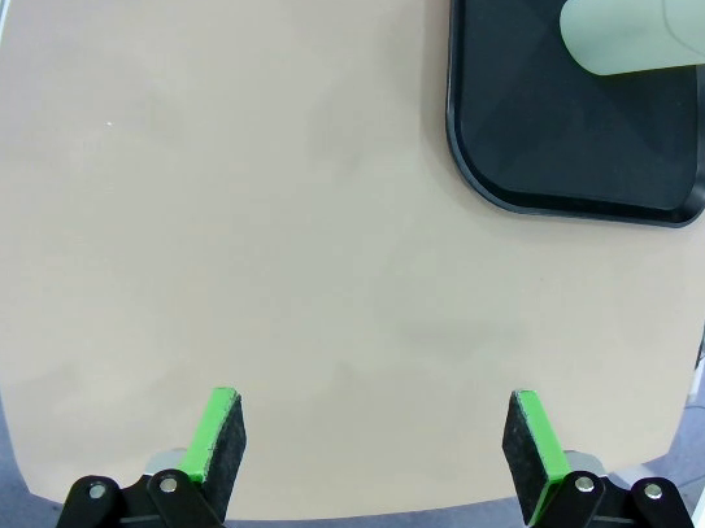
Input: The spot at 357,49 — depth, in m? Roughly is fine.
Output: 0.28 m
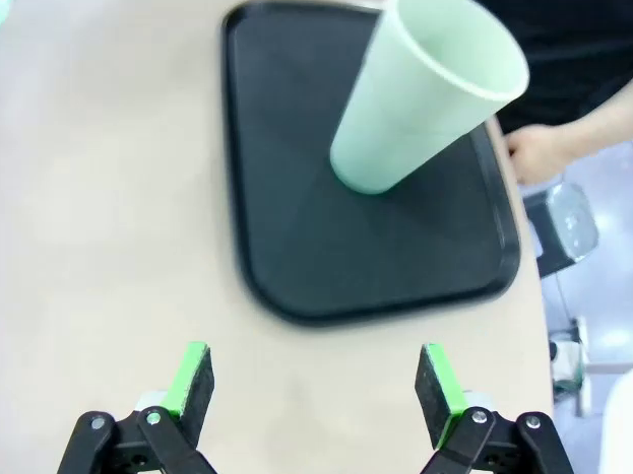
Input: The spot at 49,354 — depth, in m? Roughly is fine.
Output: 0.23 m
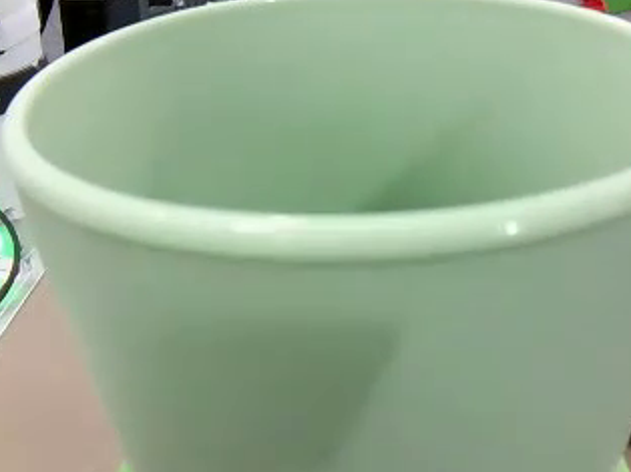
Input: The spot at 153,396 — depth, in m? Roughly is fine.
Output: 0.07 m
